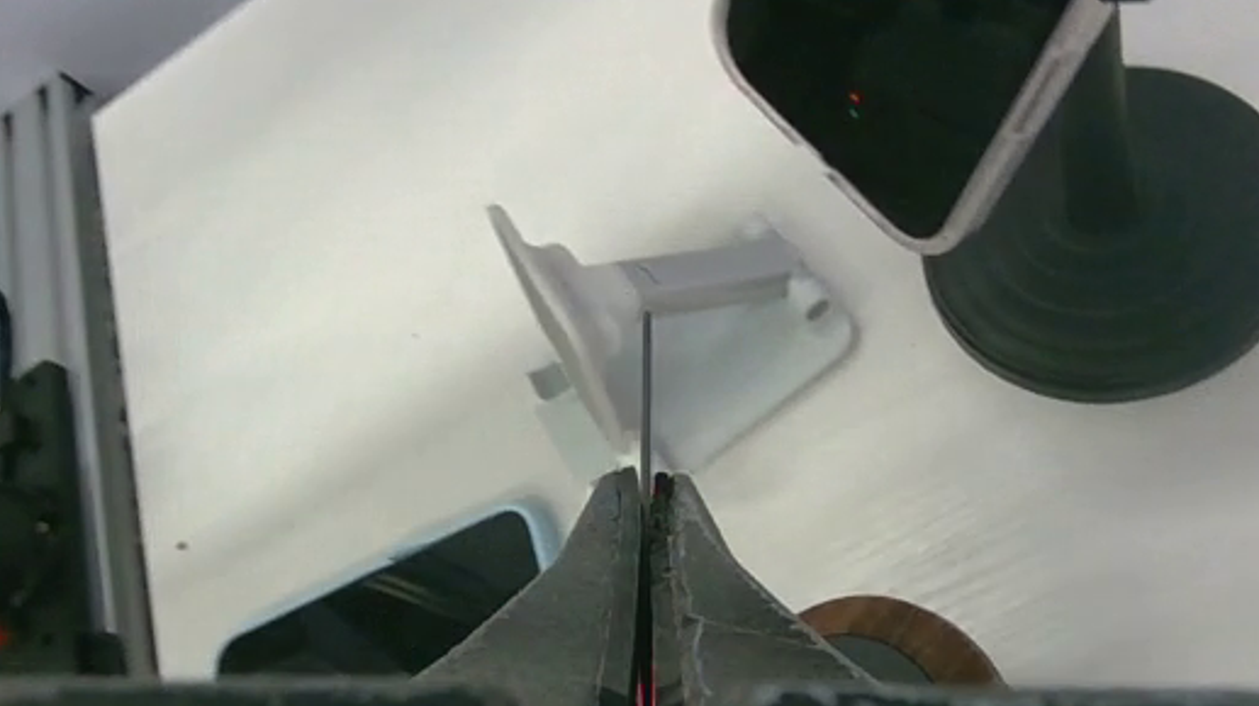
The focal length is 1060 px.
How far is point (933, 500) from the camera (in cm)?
32.5
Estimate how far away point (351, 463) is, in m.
0.426
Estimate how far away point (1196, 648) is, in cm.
28.2
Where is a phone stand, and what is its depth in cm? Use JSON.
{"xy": [1114, 288], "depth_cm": 31.1}
